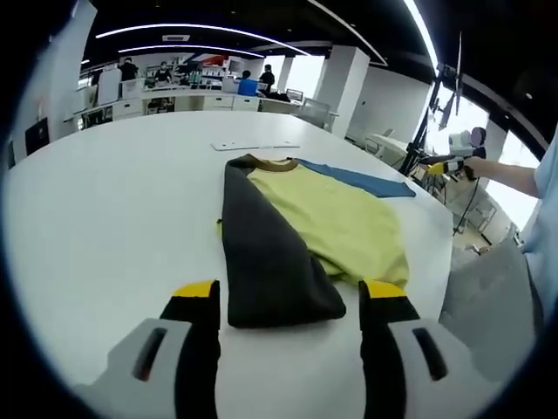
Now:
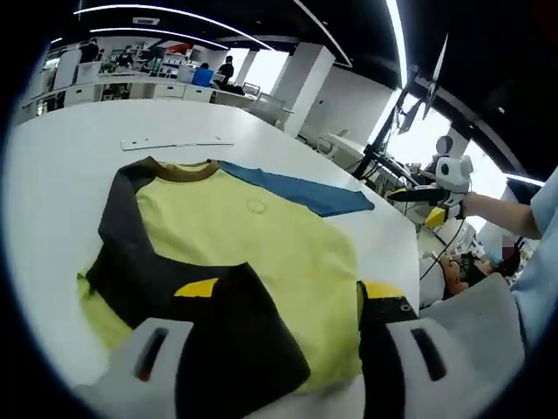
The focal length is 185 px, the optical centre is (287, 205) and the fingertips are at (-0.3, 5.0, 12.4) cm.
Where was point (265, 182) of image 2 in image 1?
[332, 173]
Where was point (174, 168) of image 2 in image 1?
[268, 162]
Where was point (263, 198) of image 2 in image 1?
[333, 183]
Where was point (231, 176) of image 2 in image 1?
[307, 169]
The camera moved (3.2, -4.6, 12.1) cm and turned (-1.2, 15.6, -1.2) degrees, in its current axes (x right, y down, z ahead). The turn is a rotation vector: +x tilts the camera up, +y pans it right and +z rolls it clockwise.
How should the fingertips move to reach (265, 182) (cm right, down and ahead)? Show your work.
Match in image 1: (332, 173)
Lens distortion: too large to triangulate
Depth ≈ 35.1 cm
Right of the camera = (x − centre x) × depth ÷ focal length = (265 − 287) × 35.1 ÷ 185 = -4.2 cm
Down from the camera = (y − centre y) × depth ÷ focal length = (182 − 205) × 35.1 ÷ 185 = -4.4 cm
From the fingertips = (right, down, depth) − fingertips = (-4.2, -4.4, 35.1) − (-0.3, 5.0, 12.4) = (-3.9, -9.4, 22.7) cm
Would closing now pinch that exact spot? no
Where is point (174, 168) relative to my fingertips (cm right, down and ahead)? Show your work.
Match in image 1: (268, 162)
Lens distortion: too large to triangulate
Depth ≈ 24.7 cm
Right of the camera ≈ -17.7 cm
Down from the camera ≈ -5.9 cm
From the fingertips = (right, down, depth) − fingertips = (-17.7, -5.9, 24.7) − (-0.3, 5.0, 12.4) = (-17.4, -10.9, 12.3) cm
Would closing now pinch that exact spot? no
